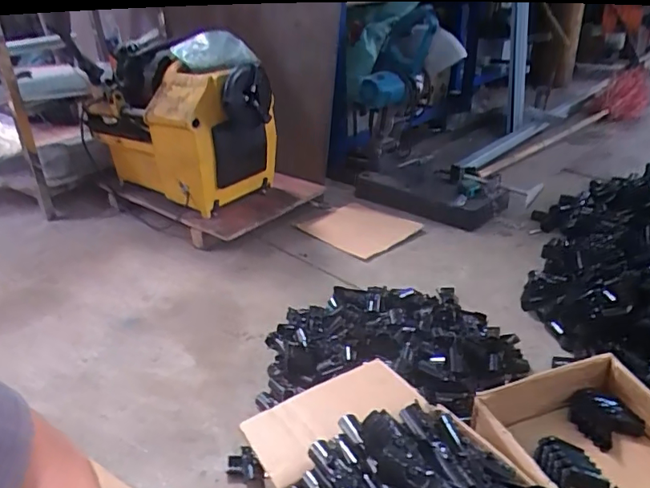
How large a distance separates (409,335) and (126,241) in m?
0.955

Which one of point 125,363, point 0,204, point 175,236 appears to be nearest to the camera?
point 125,363

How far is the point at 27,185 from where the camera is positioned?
1.688m

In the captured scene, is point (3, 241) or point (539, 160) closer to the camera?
point (3, 241)

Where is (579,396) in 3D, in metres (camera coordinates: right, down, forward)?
(0.434, 0.260, 0.906)

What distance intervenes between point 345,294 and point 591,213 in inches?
32.89

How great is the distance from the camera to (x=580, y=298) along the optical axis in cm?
114.6

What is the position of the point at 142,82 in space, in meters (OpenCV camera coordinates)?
(-0.502, -0.443, 1.458)

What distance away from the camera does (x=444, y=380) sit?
95.3cm

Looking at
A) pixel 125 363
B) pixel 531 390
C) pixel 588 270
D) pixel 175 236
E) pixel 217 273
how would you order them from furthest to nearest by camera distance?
pixel 175 236
pixel 217 273
pixel 588 270
pixel 125 363
pixel 531 390

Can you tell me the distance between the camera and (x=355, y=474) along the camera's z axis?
0.655 m

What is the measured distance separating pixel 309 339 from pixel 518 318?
1.544 ft

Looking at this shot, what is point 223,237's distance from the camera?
1420mm

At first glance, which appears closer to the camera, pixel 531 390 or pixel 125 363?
pixel 531 390

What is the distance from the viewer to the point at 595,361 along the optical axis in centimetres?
89.4

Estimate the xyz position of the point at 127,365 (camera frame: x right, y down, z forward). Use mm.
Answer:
(-404, 248, 1084)

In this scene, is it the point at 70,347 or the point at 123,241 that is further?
the point at 123,241

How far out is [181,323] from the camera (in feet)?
4.044

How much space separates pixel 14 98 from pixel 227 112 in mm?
690

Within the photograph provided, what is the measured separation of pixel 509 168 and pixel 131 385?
5.096 feet

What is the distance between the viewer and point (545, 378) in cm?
88.4

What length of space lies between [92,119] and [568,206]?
145.1 cm

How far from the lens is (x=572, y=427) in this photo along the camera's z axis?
2.933 feet
